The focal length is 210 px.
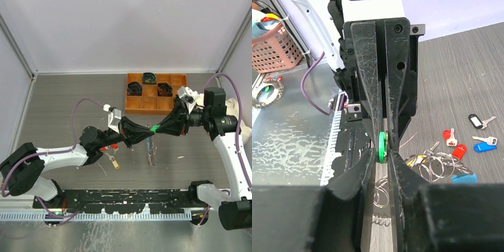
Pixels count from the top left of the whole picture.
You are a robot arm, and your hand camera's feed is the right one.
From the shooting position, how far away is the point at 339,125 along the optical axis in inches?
24.97

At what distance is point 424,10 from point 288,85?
0.602 meters

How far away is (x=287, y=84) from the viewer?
2.832ft

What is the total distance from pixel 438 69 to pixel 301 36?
0.571 meters

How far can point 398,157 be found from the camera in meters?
0.121

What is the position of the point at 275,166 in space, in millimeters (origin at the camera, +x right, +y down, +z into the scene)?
(-299, 118, 610)

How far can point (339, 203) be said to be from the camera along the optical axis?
45 mm

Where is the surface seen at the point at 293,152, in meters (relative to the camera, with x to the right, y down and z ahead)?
(-0.251, 0.079, 0.621)

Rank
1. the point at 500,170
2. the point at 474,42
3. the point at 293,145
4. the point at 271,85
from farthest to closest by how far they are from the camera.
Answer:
1. the point at 271,85
2. the point at 474,42
3. the point at 293,145
4. the point at 500,170

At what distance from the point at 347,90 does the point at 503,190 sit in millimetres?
612

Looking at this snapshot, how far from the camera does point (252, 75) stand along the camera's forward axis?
41.17 inches

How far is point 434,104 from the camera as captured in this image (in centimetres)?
57.4

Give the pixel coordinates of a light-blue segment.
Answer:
[463, 179]

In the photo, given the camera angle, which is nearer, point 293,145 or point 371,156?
point 371,156

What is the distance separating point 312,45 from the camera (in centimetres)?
87.8

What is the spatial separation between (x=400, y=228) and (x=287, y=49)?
968 mm

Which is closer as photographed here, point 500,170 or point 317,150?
point 500,170

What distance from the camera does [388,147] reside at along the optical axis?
0.165m
